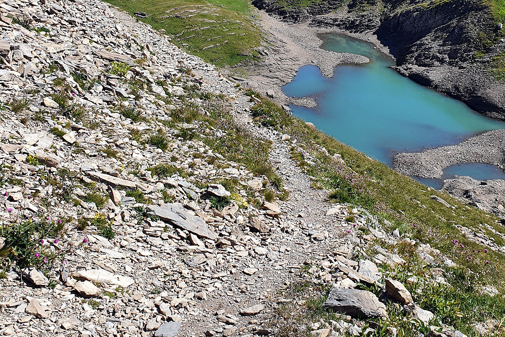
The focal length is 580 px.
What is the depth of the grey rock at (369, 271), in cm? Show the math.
Edges: (358, 266), (380, 276)
Real size ≈ 15.9 cm
Apparent size = √((380 − 358)² + (276 − 266)²) = 24 px
Depth = focal length × real size / apparent size = 580 × 15.9 / 24 = 384.2 cm
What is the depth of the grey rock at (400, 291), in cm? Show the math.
Edges: (385, 280), (412, 302)
Real size ≈ 20.6 cm
Apparent size = √((412 − 385)² + (302 − 280)²) = 35 px
Depth = focal length × real size / apparent size = 580 × 20.6 / 35 = 341.4 cm
